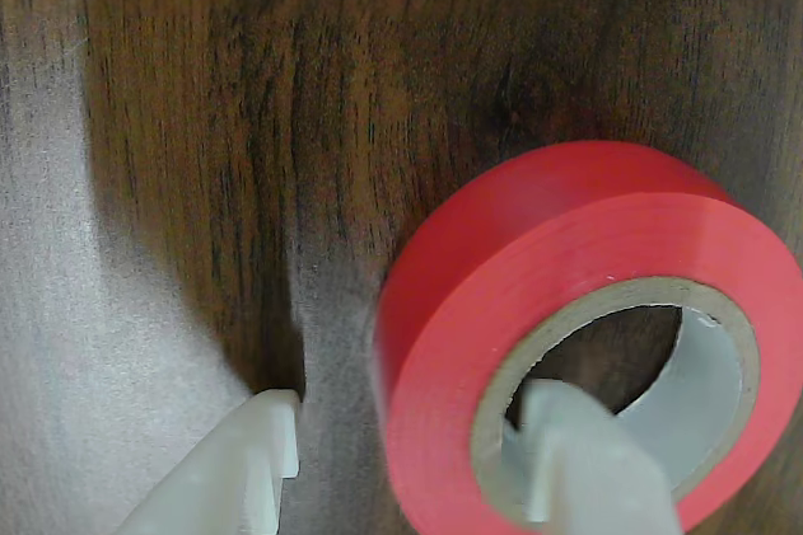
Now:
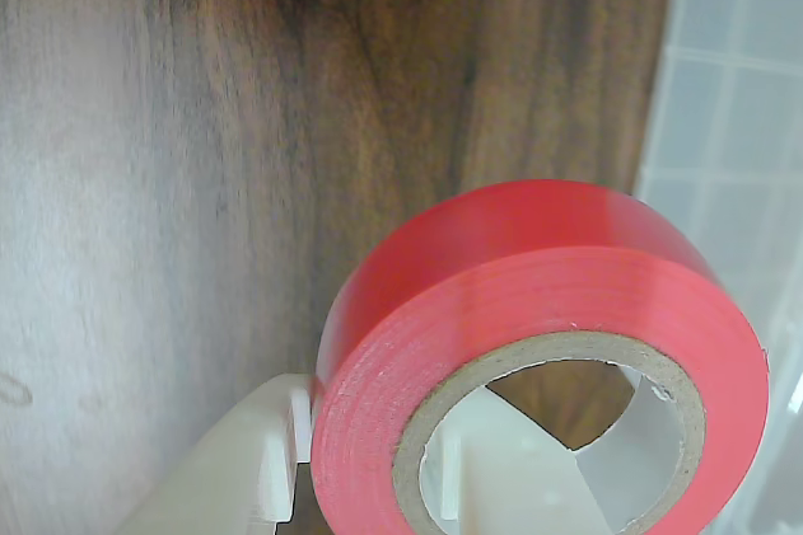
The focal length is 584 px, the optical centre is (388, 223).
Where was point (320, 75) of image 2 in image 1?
hidden
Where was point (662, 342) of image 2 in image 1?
moved
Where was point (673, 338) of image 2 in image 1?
moved
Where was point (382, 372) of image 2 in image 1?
moved
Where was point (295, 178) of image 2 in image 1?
hidden
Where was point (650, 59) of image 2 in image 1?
out of view
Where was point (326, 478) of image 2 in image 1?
moved
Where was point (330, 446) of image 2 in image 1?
moved
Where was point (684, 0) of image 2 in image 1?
out of view
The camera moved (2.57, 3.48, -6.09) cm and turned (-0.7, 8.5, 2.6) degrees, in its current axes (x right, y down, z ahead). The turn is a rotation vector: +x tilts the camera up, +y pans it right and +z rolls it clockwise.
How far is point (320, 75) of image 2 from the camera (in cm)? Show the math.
Match in image 1: hidden, so can't triangulate
Estimated depth ≈ 14.8 cm
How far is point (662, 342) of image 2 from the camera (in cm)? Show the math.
Match in image 1: it moved, so can't triangulate
Estimated depth ≈ 8.6 cm
